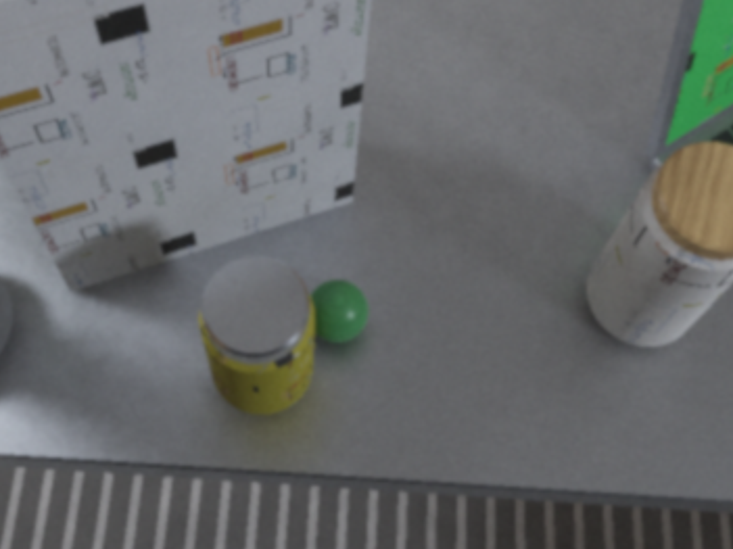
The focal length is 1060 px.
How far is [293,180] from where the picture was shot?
668 millimetres

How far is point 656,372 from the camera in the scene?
69.5 cm

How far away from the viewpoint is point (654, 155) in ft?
2.42

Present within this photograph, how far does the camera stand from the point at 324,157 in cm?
65.5

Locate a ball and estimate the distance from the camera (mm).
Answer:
[339, 309], 659 mm

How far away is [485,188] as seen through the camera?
74.0cm

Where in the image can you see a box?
[163, 38]

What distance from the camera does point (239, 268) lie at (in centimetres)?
58.6

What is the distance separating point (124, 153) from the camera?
566mm

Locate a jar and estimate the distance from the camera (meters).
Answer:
[683, 243], 0.569 meters

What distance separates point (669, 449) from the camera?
2.219 ft
